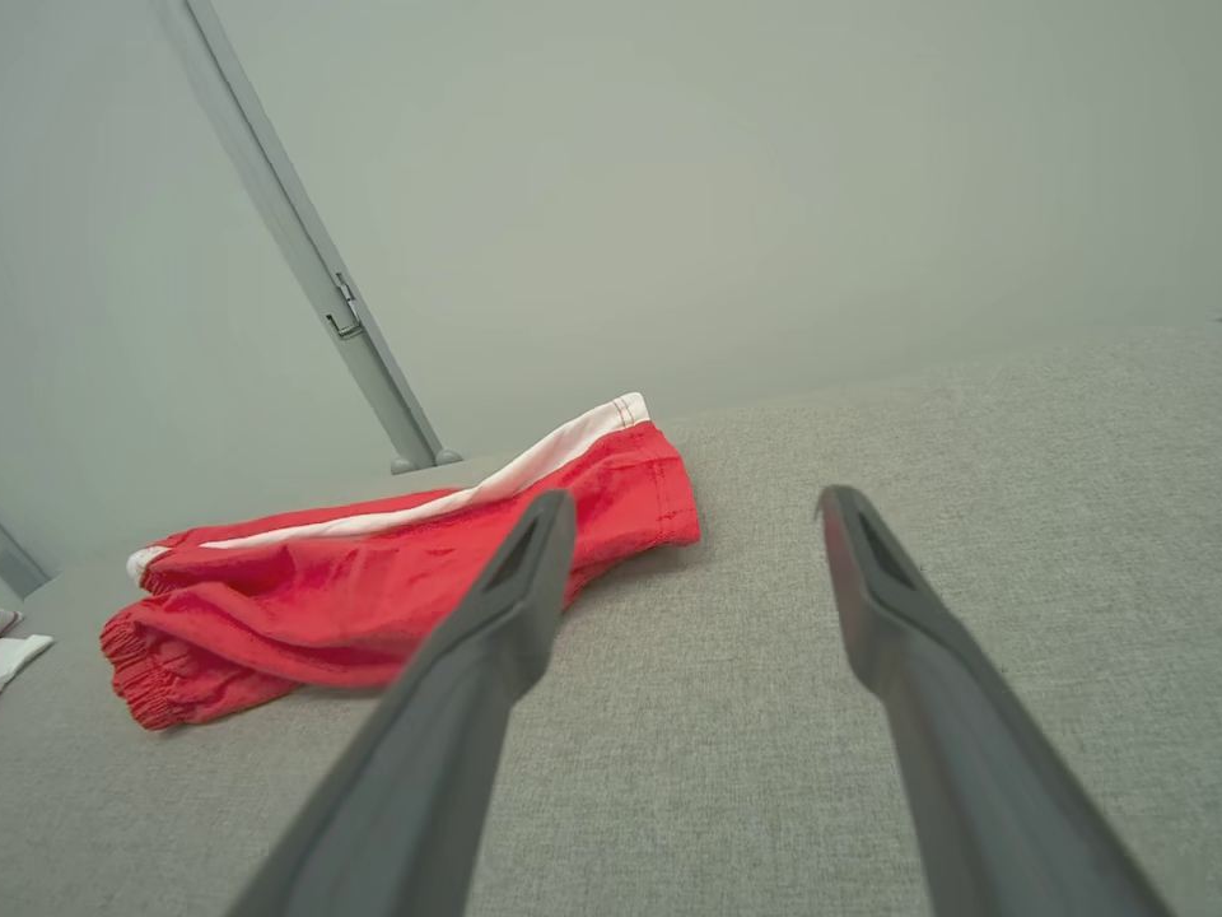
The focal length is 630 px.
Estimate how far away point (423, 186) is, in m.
0.658
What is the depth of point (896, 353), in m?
0.663
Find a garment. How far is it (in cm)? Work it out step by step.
Pixel: (299, 596)
Edges: (111, 662), (688, 484)
Apparent size = sqrt((688 - 111)**2 + (662 - 484)**2) = 604 px
True size ~ 28.1 cm
Depth = focal length * true size / apparent size = 630 * 28.1 / 604 = 29.3 cm
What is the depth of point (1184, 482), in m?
0.251
